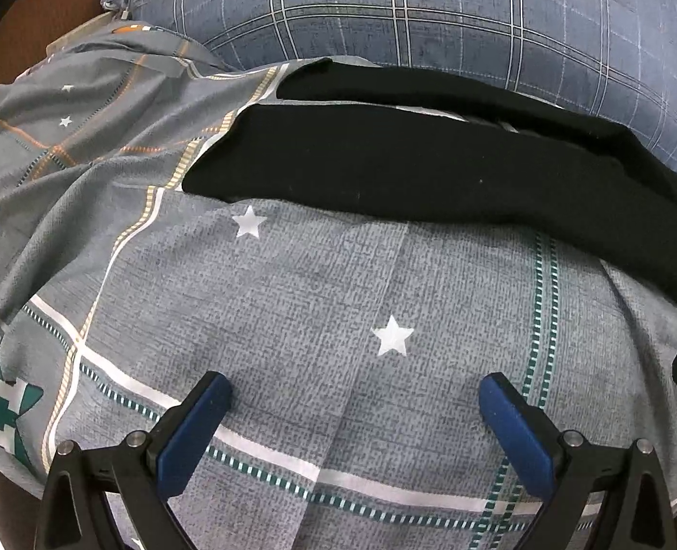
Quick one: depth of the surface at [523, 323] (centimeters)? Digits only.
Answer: 11.3
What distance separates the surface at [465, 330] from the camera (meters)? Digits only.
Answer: 0.113
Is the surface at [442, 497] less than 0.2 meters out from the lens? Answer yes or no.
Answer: Yes
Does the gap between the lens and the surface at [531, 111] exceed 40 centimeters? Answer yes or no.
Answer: No
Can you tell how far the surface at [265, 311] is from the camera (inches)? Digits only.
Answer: 4.8
